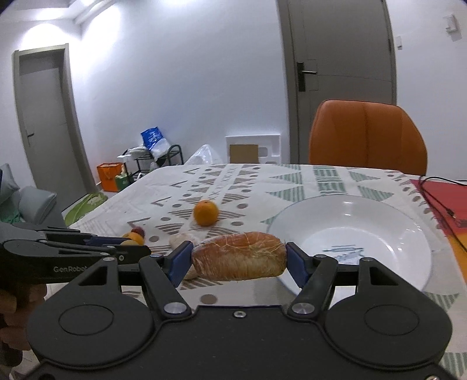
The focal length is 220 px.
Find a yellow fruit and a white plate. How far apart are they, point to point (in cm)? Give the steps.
Yellow fruit: at (206, 211), depth ~ 33.4 cm
White plate: at (347, 229), depth ~ 28.1 cm
Offset in the image plane ~ 20.6 cm
Depth offset = 33.4 - 28.1 = 5.3 cm
Straight-line distance = sqrt(offset in the image plane**2 + depth offset**2) = sqrt(20.6**2 + 5.3**2) = 21.3 cm
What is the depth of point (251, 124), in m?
1.720
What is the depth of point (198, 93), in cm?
170.8
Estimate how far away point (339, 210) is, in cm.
29.7
